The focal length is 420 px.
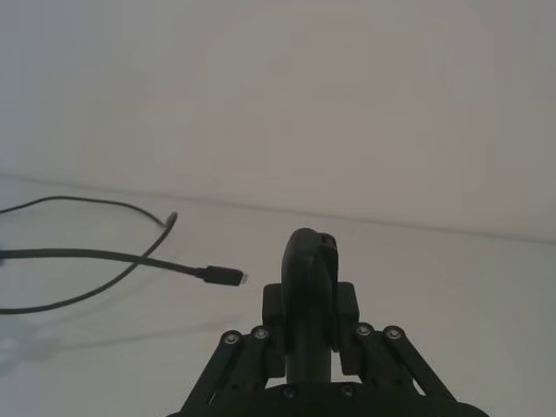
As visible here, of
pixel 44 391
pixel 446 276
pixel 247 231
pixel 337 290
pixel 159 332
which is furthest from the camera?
pixel 247 231

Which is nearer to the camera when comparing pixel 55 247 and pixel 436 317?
pixel 436 317

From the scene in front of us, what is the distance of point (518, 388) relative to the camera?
15.28 inches

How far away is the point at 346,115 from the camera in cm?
57.6

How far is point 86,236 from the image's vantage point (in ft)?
1.926

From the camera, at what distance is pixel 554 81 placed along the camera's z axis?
50.5 centimetres

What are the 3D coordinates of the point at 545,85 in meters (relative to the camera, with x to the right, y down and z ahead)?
(0.335, -0.154, 0.509)

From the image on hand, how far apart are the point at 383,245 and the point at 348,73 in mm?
239

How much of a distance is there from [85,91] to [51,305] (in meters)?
0.330

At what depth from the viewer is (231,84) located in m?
0.587

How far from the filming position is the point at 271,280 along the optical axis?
1.700ft

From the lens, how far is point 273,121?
602 millimetres

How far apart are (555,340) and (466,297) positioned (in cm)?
10.1

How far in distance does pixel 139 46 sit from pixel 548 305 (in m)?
0.630

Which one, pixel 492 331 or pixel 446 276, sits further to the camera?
pixel 446 276

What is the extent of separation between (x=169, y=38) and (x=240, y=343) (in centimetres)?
52.8

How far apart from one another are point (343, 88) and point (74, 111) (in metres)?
0.413

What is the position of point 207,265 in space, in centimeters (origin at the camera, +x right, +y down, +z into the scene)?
(-9.0, 7.4, 53.9)

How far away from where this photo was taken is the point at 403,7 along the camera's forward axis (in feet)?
1.634

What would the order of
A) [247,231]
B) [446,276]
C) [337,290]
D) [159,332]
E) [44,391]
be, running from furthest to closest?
1. [247,231]
2. [446,276]
3. [159,332]
4. [44,391]
5. [337,290]

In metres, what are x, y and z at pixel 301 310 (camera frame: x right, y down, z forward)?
(0.009, 0.038, 0.153)

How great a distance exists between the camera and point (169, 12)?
55.8cm

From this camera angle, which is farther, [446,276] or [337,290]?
[446,276]
